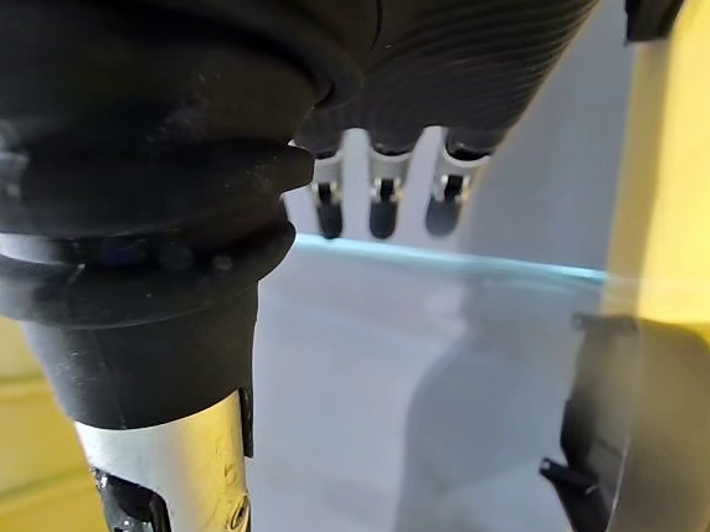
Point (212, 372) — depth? 0.071 metres
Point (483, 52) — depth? 0.072 metres
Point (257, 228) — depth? 0.066 metres
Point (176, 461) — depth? 0.075 metres
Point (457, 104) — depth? 0.090 metres
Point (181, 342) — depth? 0.065 metres
